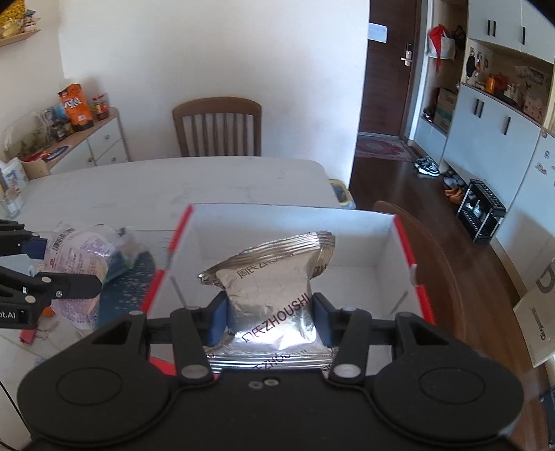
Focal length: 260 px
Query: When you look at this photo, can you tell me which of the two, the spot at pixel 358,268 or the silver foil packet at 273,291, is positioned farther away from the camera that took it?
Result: The spot at pixel 358,268 sits farther back.
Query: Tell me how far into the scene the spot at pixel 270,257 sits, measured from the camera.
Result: About 5.6 inches from the camera.
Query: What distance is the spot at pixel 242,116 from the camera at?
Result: 43.9 inches or so.
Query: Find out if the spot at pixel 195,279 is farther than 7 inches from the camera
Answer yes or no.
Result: Yes
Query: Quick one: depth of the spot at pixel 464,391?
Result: Somewhere near 1.6 inches.
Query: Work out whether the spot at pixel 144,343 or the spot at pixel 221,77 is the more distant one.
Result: The spot at pixel 221,77.
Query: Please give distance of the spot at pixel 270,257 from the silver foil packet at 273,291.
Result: roughly 0.8 inches
